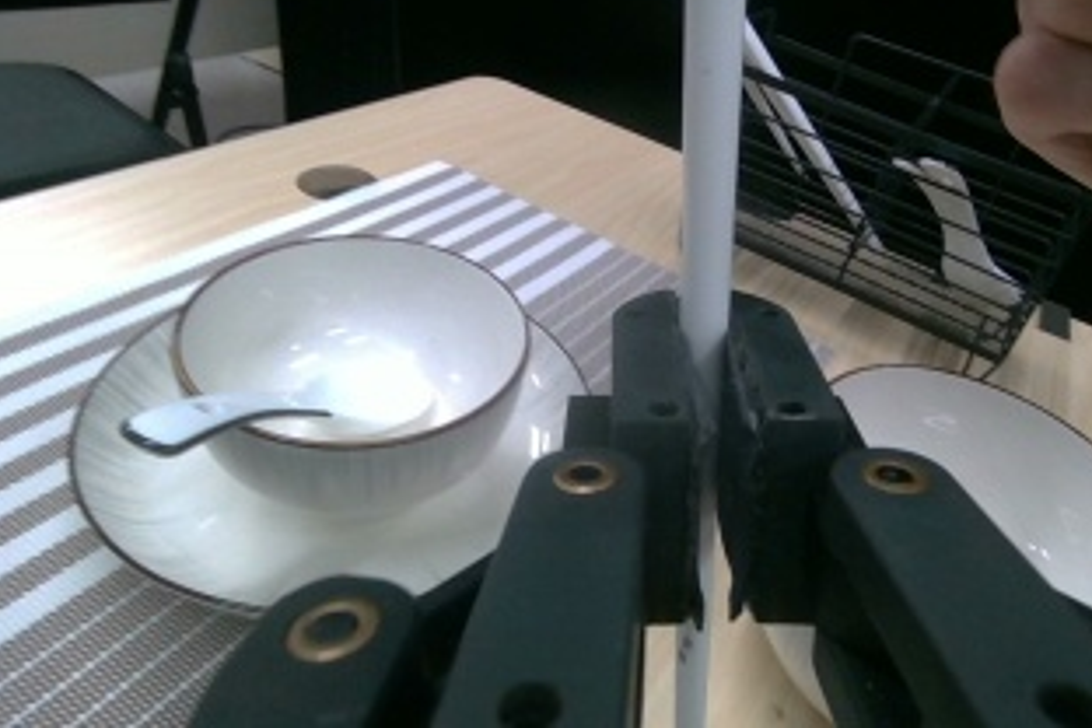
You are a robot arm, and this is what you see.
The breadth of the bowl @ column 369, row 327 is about 10.6 centimeters.
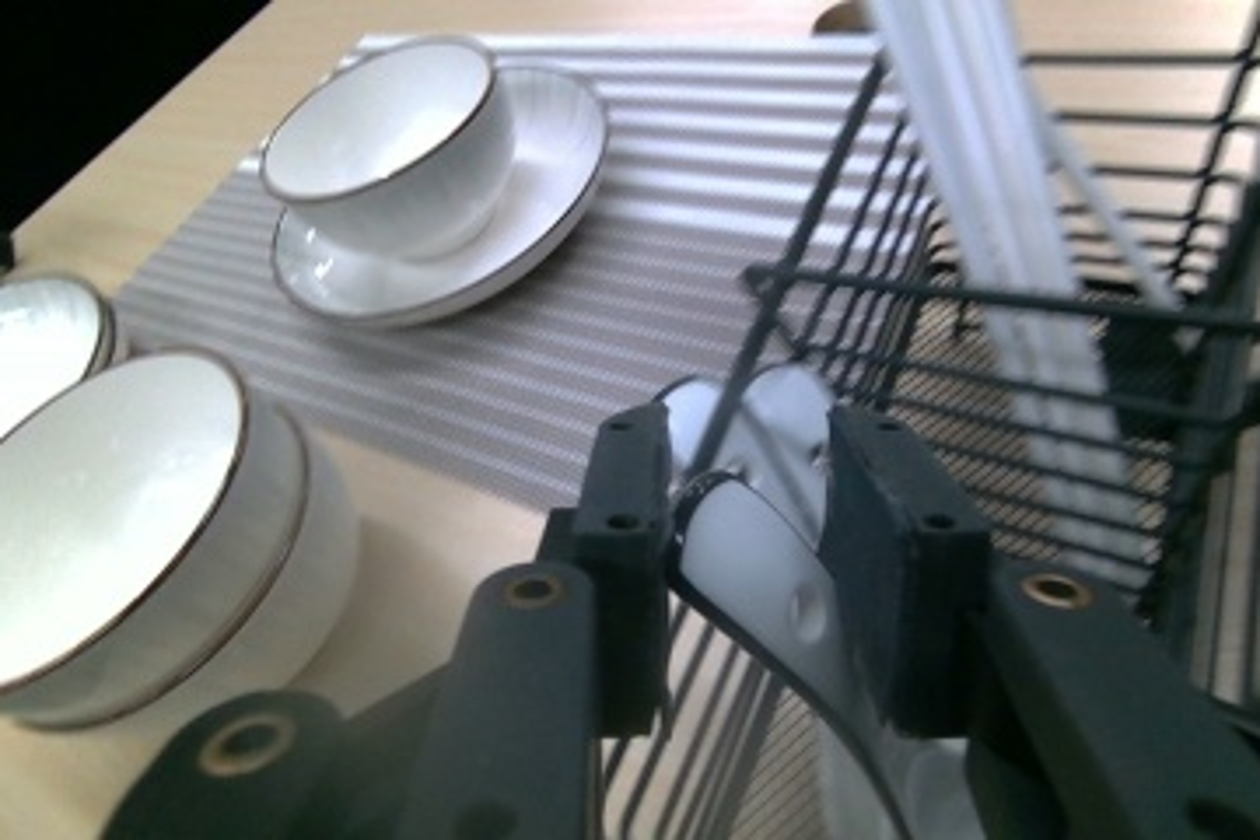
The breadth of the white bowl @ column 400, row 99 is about 11.9 centimeters.
